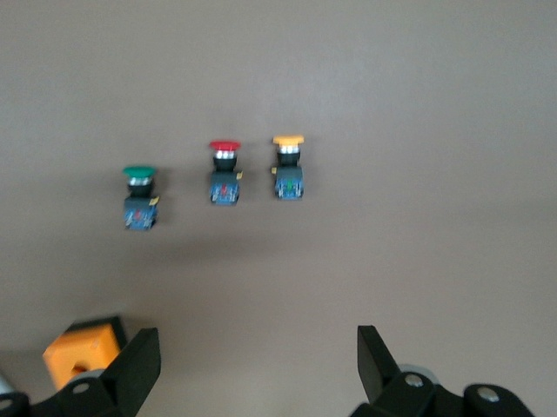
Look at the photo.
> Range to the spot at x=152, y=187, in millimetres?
445 millimetres.
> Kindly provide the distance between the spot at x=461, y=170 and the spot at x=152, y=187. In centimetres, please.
41.9 centimetres.
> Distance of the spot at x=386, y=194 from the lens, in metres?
0.464 metres.
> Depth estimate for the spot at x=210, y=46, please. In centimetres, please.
40.7 centimetres.
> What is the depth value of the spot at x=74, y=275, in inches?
18.6 inches.
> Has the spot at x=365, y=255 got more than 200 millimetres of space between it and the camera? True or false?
True.
